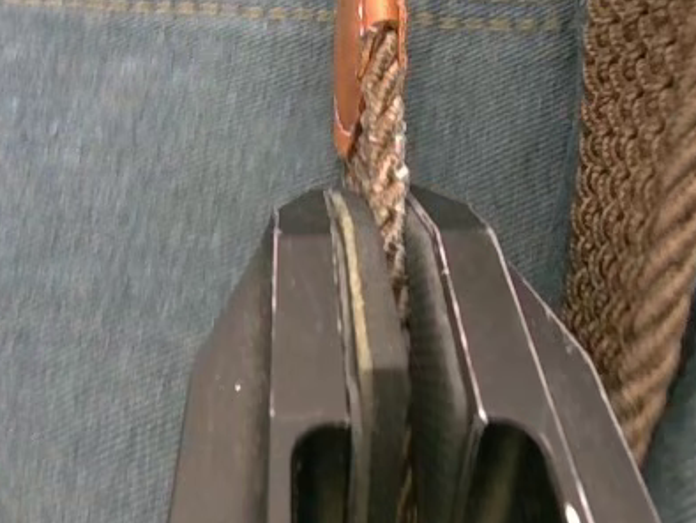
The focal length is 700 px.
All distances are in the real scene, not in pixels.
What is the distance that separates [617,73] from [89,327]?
8.2 centimetres

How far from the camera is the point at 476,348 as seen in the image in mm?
63

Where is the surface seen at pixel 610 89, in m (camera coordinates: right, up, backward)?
(0.033, 0.022, -0.087)

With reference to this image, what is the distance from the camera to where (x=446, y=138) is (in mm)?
107

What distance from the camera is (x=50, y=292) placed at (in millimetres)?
104

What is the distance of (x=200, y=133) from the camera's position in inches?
4.26

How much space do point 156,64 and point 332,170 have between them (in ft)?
0.112

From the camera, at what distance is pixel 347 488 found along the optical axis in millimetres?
62

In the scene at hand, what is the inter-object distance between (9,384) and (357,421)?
0.214ft

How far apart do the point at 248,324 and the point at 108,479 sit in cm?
5.1

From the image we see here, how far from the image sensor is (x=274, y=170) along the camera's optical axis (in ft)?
0.353

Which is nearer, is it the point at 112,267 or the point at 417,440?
the point at 417,440

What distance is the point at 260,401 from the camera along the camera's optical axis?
0.061m

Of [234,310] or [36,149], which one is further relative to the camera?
[36,149]

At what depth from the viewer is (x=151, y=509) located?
0.101 meters

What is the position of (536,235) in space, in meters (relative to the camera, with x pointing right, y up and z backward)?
(0.028, 0.004, -0.104)

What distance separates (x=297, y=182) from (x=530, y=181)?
0.035m

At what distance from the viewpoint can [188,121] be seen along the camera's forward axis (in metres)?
0.109

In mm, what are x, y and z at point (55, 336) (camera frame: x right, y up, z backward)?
(-44, -11, -104)

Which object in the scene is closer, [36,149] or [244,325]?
[244,325]
